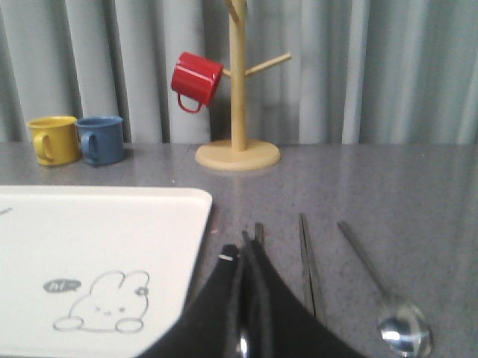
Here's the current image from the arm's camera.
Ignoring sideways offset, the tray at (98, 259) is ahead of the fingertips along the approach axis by 202 mm.
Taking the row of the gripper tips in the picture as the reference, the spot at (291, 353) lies below it.
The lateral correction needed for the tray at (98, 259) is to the left.
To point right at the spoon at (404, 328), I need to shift 117 mm to the right and 129 mm down.
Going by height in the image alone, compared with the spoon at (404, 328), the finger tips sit higher.
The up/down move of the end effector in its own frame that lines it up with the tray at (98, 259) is 132 mm down.
